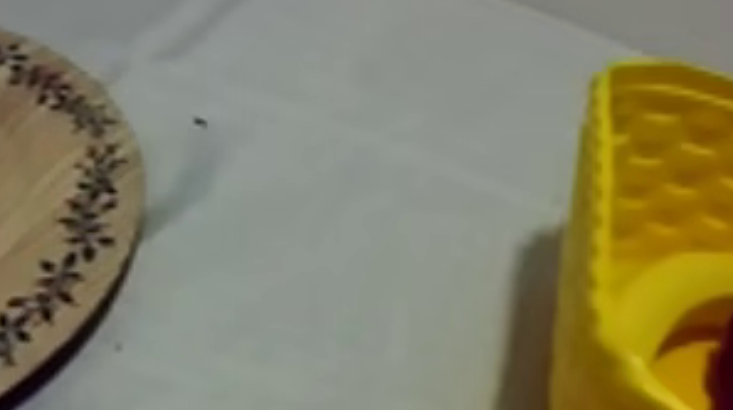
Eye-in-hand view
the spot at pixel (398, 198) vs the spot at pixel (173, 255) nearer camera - the spot at pixel (173, 255)
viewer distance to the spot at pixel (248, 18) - 0.556 m
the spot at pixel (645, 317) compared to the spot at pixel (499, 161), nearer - the spot at pixel (645, 317)
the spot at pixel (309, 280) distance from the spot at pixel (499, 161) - 0.145 m
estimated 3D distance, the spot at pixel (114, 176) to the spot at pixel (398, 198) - 0.132 m
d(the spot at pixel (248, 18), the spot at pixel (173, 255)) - 0.212 m
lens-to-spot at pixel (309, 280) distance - 0.395 m
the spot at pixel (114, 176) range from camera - 0.402 m
